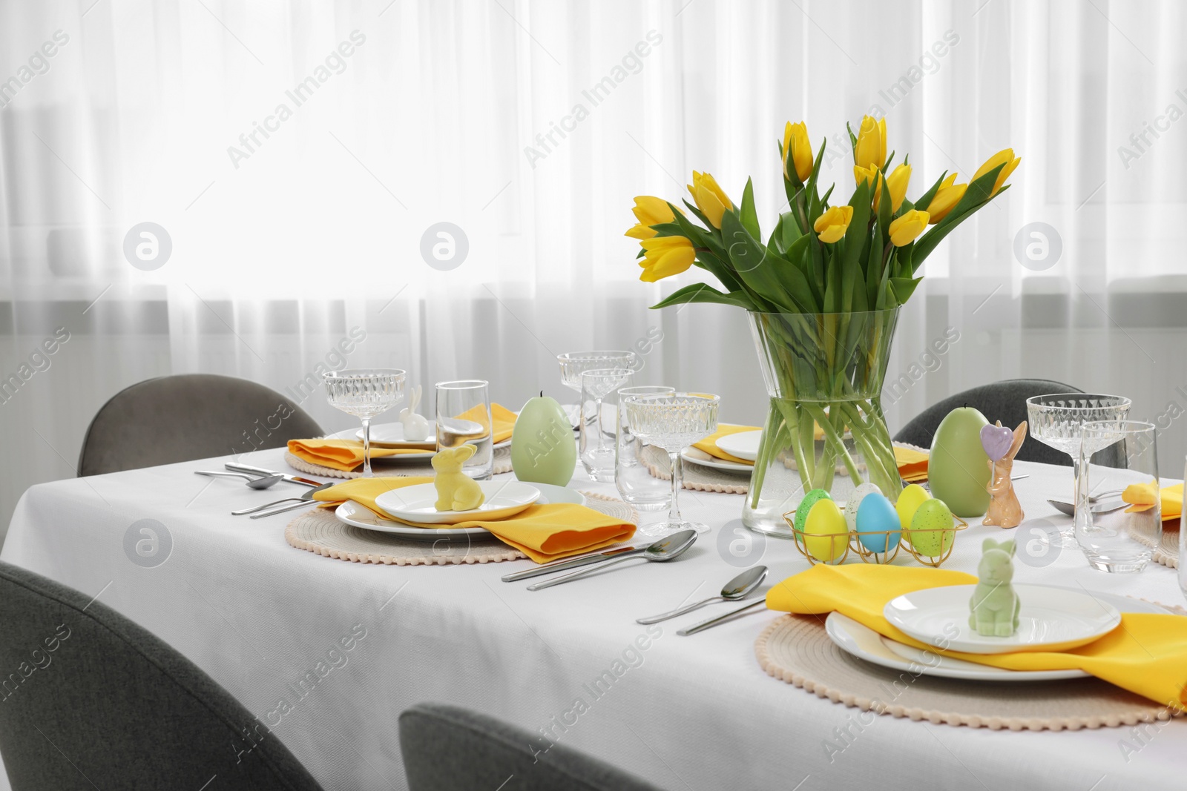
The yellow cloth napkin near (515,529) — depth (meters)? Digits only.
1.71
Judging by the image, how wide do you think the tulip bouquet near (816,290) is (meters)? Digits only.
0.37
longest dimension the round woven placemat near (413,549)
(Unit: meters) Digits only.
0.37
